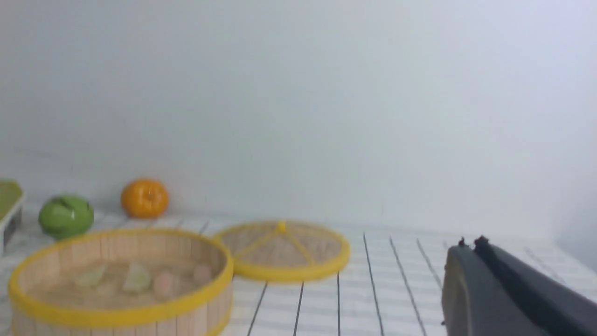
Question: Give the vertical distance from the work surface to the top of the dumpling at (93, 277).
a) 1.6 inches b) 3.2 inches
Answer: a

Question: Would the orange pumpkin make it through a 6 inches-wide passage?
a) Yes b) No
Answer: a

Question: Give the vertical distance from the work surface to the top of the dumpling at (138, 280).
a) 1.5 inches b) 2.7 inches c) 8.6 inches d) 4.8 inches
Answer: a

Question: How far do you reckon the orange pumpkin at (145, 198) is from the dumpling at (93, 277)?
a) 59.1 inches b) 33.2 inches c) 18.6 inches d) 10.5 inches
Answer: d

